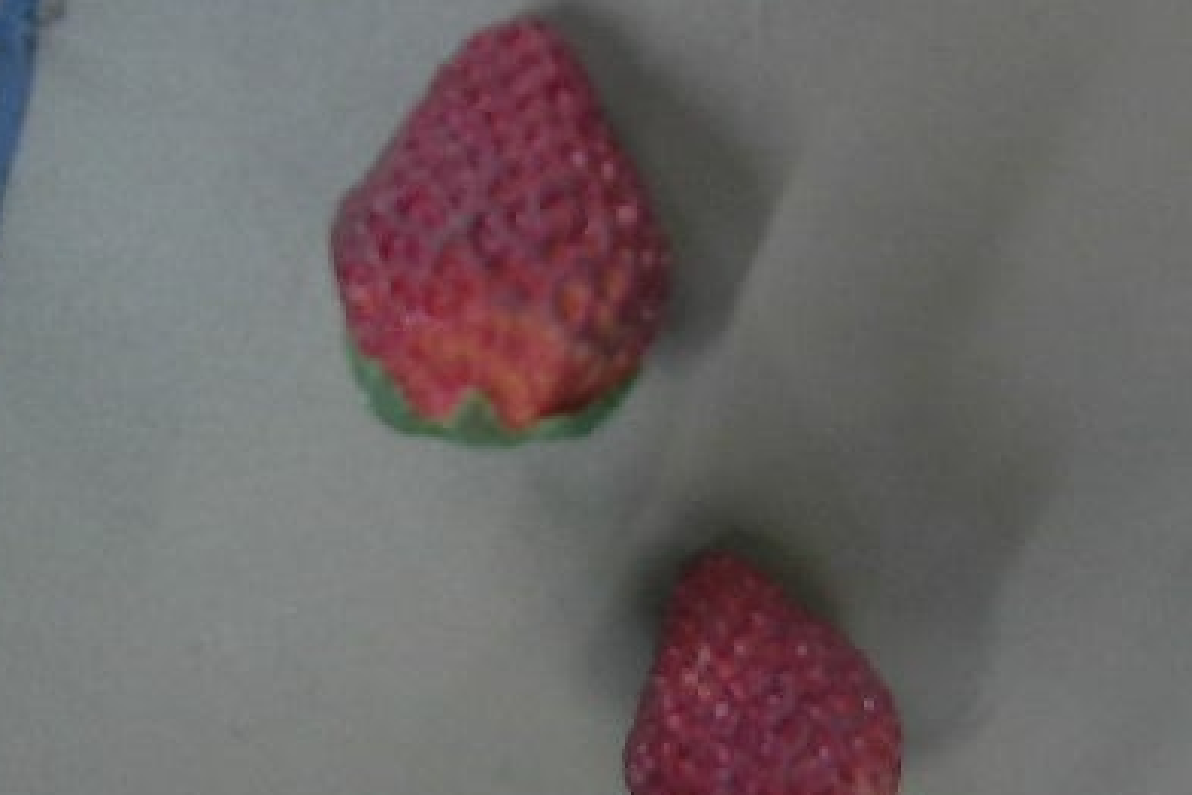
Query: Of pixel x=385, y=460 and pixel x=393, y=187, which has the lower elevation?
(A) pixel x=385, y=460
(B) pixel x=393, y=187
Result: A
